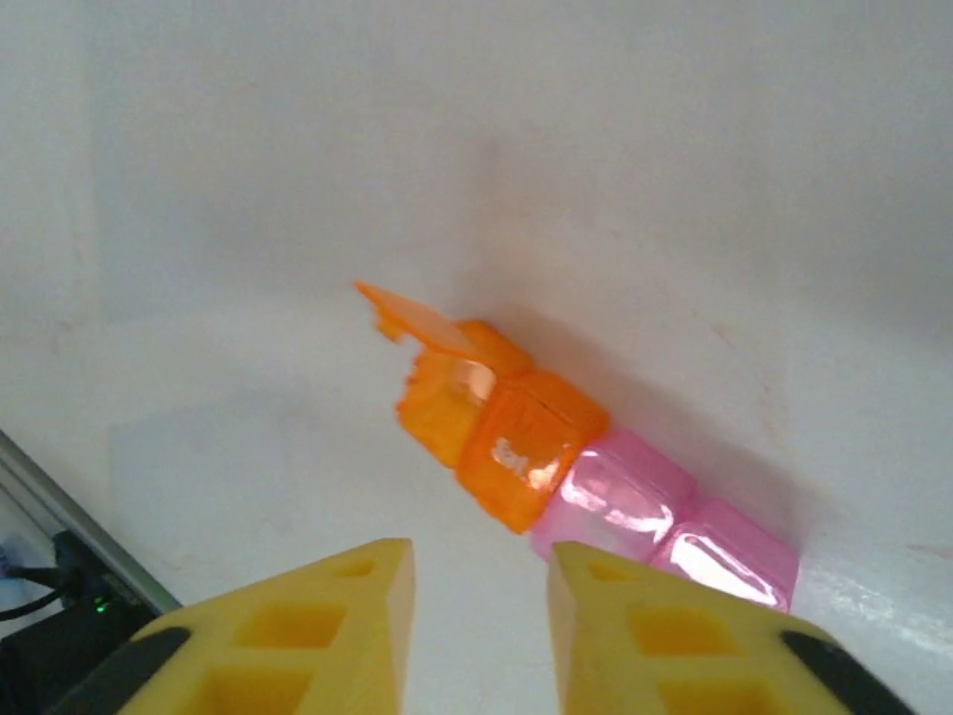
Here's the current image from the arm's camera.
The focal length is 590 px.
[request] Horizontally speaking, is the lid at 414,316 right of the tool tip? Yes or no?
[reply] no
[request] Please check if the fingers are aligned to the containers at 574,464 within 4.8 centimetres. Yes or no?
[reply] yes
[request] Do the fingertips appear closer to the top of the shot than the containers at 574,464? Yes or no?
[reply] no
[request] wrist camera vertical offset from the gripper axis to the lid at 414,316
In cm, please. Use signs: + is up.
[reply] 1.8
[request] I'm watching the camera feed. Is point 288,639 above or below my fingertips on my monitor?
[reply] below
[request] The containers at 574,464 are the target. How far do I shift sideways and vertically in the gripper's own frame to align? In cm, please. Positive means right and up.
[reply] [2.4, -2.0]
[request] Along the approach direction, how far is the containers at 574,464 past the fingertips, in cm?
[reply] 5.4
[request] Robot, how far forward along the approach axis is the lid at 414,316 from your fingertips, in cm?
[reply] 6.0
